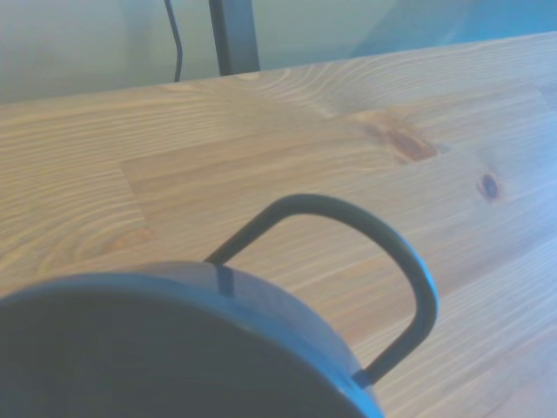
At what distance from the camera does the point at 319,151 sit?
0.31 meters

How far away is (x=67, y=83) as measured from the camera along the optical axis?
64.5 cm

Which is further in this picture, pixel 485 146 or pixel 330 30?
pixel 330 30

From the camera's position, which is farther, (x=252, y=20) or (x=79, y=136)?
(x=252, y=20)

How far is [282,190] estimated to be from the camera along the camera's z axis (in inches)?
11.20

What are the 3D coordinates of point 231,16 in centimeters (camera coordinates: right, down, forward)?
(-3.2, -13.5, 37.3)

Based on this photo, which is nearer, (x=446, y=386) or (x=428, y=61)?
(x=446, y=386)

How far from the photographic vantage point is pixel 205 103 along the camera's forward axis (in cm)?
29.3

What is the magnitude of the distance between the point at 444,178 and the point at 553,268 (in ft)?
0.28

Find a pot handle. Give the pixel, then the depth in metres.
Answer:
(396, 252), 0.113 metres

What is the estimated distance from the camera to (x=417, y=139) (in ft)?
1.13

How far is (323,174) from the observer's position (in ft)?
0.99

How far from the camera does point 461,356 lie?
0.28 m

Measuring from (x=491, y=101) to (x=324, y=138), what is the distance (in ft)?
0.52

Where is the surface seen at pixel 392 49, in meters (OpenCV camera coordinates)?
(0.195, -0.275, 0.908)

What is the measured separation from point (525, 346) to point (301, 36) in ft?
1.94

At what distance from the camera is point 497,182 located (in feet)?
1.16

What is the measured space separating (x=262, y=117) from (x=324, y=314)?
11.7 cm
